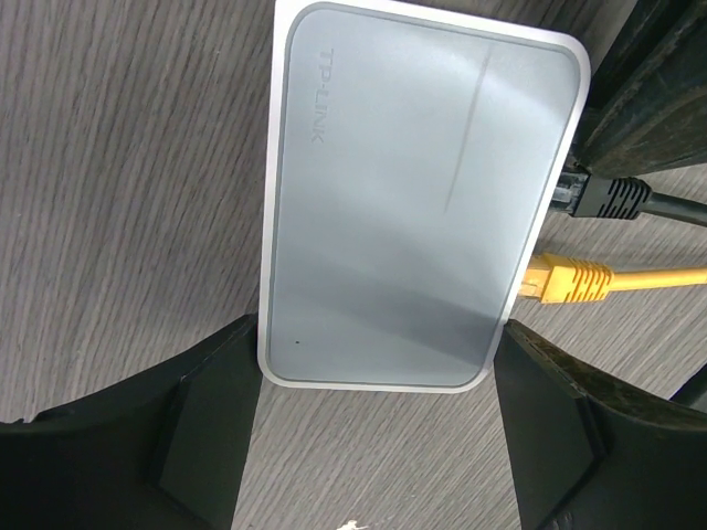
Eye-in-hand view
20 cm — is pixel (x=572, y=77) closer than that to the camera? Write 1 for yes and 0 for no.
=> 1
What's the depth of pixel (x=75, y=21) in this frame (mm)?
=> 109 mm
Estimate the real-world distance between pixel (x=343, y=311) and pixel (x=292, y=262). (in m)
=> 0.020 m
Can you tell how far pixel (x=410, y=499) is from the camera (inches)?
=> 8.4 in
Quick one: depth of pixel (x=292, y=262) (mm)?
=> 120 mm
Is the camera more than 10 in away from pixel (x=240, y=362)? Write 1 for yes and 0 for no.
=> 0
